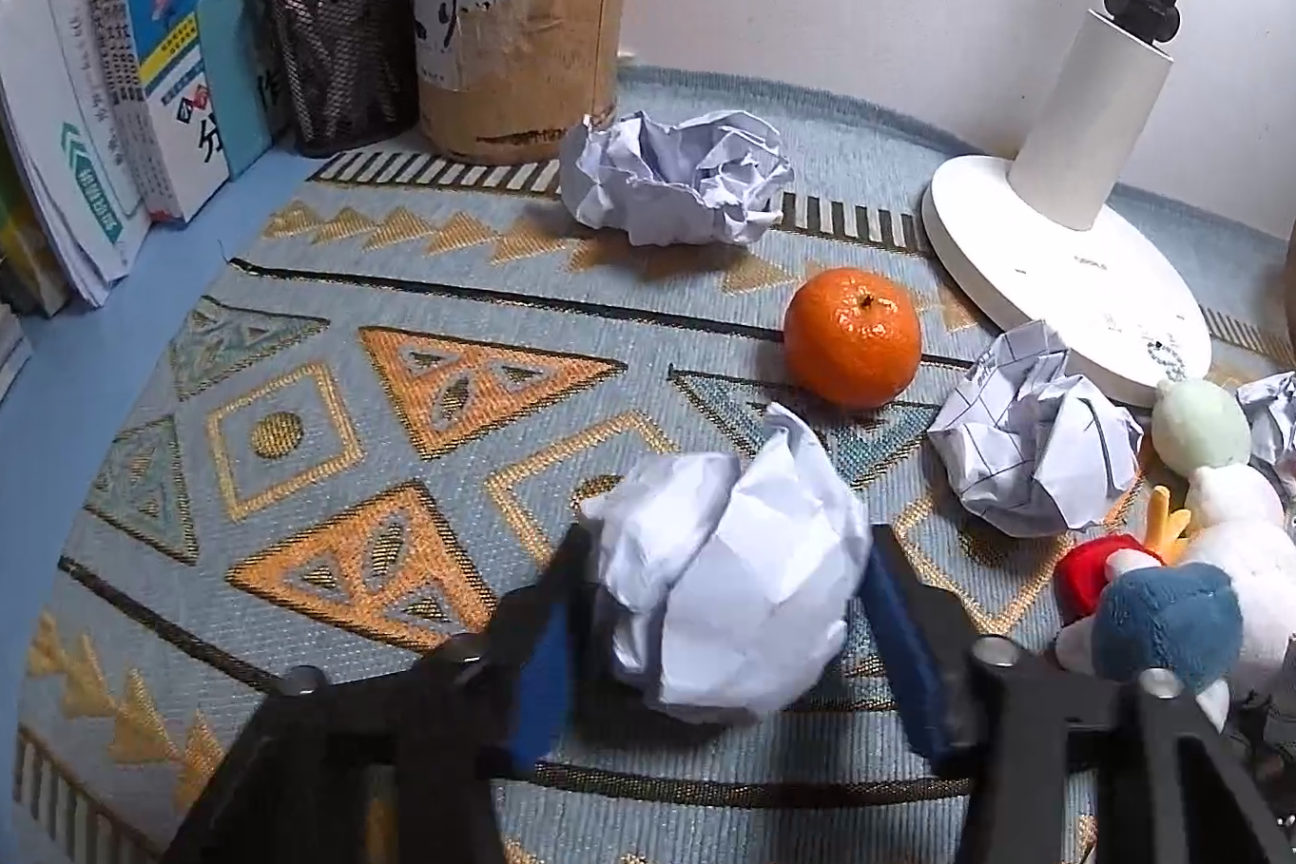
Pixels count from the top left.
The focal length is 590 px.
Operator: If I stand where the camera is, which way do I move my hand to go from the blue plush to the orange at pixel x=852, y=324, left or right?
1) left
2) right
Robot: 1) left
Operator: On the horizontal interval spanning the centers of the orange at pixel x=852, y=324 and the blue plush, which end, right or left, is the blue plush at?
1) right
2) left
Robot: 1) right
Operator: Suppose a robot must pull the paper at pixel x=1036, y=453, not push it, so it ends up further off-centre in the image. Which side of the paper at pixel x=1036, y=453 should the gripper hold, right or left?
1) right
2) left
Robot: 1) right
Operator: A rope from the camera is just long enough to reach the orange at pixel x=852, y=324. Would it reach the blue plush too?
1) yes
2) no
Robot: 1) yes
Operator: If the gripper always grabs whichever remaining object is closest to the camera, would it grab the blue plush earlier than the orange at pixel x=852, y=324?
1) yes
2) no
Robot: 1) yes
